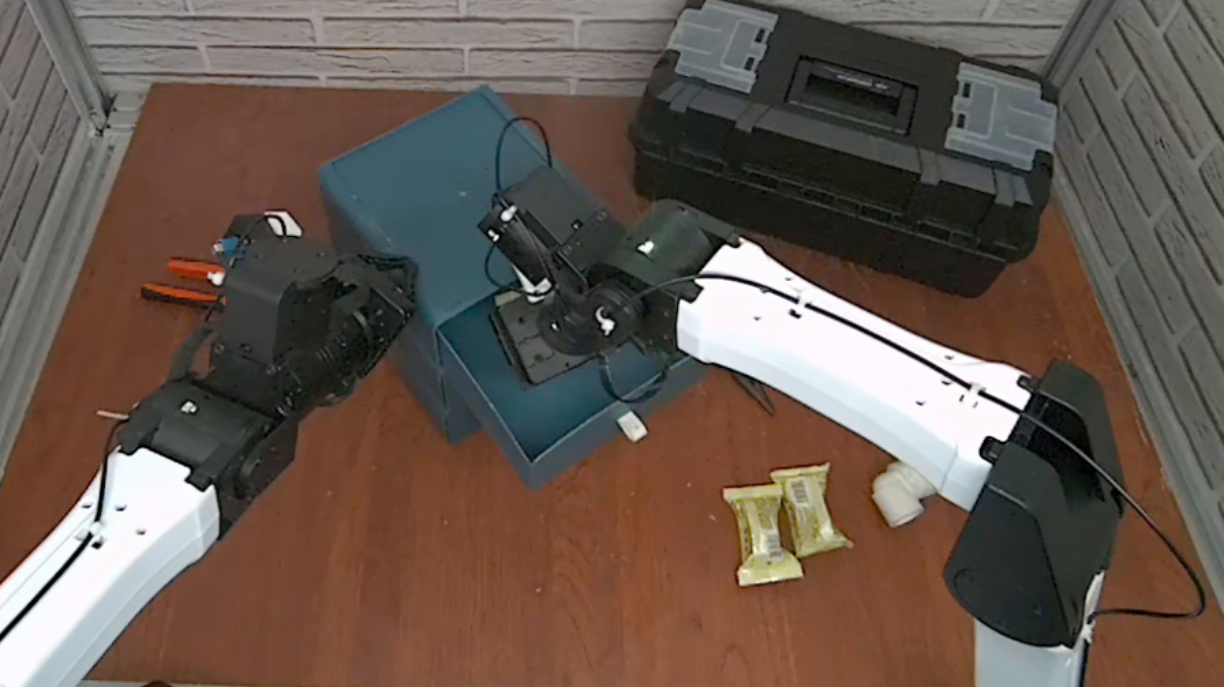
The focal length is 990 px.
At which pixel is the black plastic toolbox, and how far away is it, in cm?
(858, 142), 97.0 cm
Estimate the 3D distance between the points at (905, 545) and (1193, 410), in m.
0.35
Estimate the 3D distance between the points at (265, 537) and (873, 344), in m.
0.60
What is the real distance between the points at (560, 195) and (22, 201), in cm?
75.1
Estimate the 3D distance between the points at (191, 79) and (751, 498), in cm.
83.3
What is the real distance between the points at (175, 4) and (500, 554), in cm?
72.7
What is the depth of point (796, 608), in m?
0.86
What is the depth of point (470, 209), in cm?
85.0
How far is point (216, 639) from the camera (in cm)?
84.1
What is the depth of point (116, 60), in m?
1.22
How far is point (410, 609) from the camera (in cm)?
85.4
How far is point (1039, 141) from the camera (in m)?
0.96
